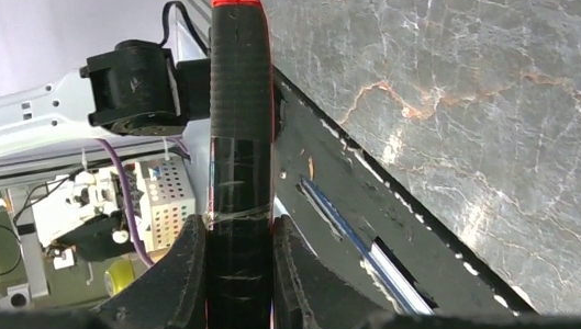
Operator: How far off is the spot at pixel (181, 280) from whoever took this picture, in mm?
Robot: approx. 90 mm
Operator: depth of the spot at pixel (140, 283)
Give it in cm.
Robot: approx. 8.9 cm
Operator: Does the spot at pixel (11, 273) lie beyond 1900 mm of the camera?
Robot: no
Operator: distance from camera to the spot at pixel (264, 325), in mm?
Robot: approx. 119 mm
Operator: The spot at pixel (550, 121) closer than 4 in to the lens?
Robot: no
